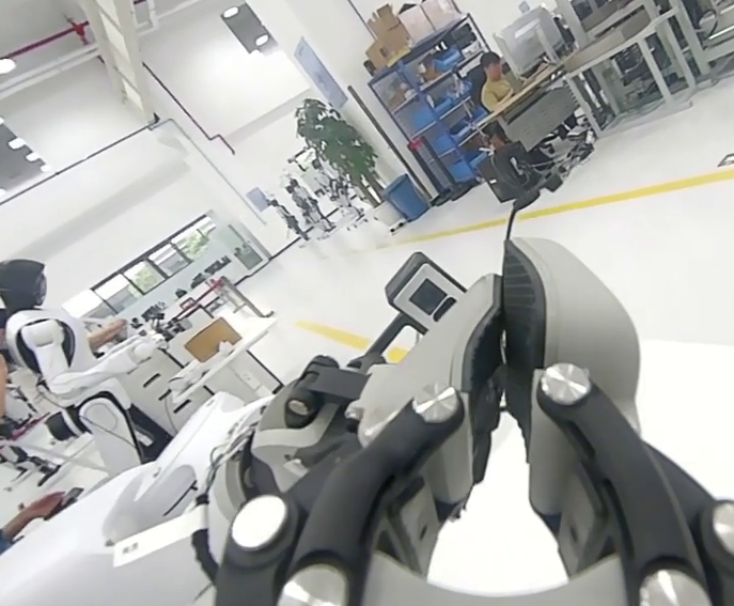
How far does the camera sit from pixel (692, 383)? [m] Around 0.445m.
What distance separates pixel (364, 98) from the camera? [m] The depth is 4.866m.
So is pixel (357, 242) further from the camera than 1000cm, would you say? No.
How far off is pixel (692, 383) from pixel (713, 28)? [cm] ~376.4cm
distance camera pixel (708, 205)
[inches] About 72.3in from the camera.
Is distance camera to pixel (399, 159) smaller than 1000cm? Yes.
